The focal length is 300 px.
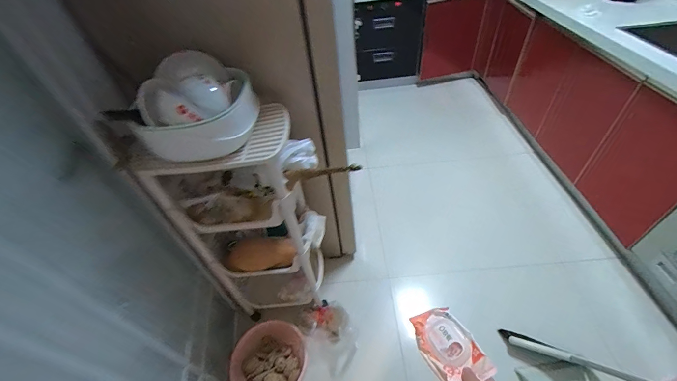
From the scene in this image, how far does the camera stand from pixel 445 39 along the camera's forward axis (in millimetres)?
2224

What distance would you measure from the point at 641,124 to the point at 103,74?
1.86 metres

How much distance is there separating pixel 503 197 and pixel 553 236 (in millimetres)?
355

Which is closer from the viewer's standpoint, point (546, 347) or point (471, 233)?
point (546, 347)

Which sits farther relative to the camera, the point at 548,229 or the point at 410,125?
the point at 410,125

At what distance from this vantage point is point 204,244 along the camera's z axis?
100.7 centimetres

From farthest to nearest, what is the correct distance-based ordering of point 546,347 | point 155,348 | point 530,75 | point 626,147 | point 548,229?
point 530,75 → point 548,229 → point 626,147 → point 546,347 → point 155,348

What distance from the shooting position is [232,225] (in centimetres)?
87.1

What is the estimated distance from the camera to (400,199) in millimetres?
1844

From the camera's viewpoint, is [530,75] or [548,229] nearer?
[548,229]

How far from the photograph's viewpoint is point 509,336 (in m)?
1.17

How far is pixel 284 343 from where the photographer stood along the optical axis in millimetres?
1216

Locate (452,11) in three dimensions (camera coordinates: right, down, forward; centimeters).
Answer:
(78.9, -124.1, 208.2)

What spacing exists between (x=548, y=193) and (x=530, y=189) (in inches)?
3.83

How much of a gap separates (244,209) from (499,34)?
2.13m

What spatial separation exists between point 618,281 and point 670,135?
0.61 metres

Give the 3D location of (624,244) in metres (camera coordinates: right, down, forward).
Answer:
(1.218, 0.229, 1.281)

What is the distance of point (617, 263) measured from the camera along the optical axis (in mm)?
1316

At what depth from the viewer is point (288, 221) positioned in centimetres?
92.6

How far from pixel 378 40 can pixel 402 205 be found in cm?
131.6

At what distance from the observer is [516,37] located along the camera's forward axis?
6.566 feet

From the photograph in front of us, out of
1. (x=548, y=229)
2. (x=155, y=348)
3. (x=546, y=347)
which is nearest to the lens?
(x=155, y=348)

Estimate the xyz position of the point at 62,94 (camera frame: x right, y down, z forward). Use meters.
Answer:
(-0.671, -0.235, 0.732)
